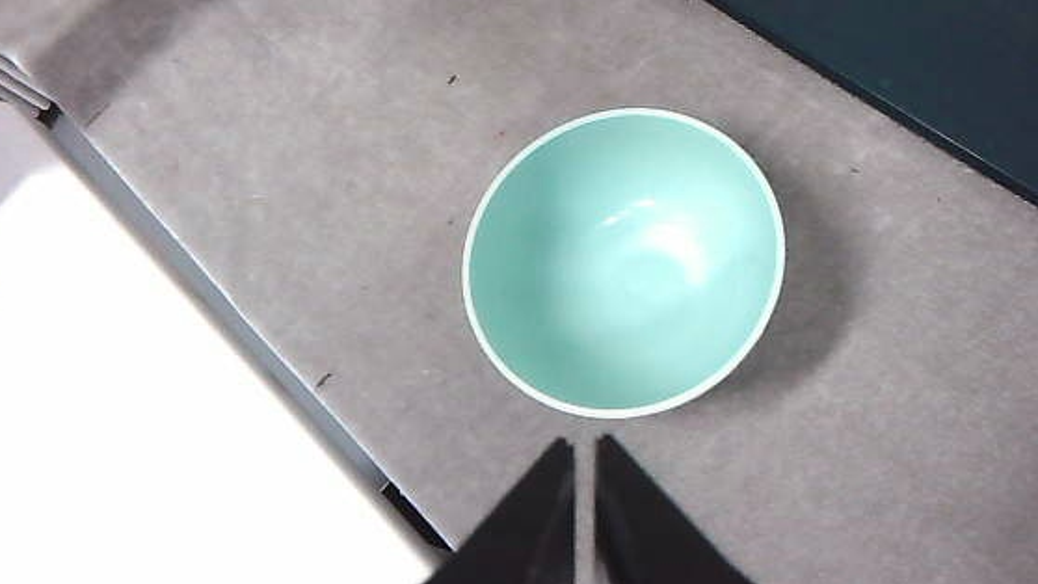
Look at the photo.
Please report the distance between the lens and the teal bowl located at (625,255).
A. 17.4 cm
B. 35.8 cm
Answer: B. 35.8 cm
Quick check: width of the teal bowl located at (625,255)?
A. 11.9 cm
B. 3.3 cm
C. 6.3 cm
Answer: A. 11.9 cm
